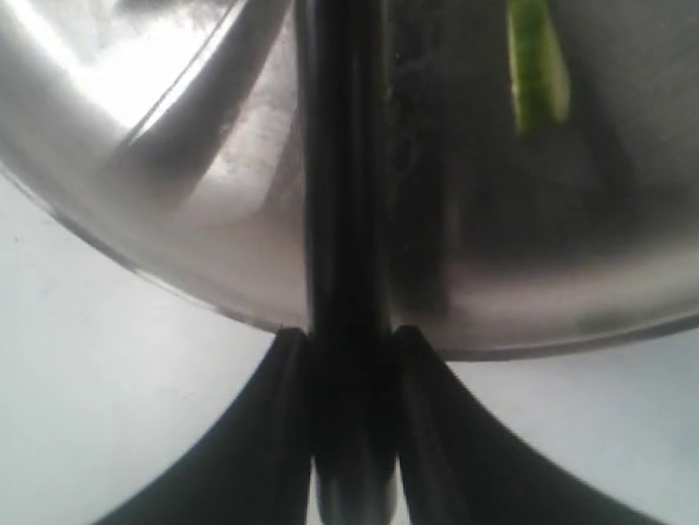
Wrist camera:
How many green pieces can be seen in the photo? There is one green piece.
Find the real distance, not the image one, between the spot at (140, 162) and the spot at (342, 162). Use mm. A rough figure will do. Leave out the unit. 73
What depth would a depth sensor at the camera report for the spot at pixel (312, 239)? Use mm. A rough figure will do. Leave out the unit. 105
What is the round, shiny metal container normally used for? Holding or preparing food.
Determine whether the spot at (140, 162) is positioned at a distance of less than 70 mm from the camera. No.
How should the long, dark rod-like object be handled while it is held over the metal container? Keep a steady grip on it and move it slowly so it doesn't knock against the metal.
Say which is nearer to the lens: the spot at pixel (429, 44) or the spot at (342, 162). spot at (342, 162)
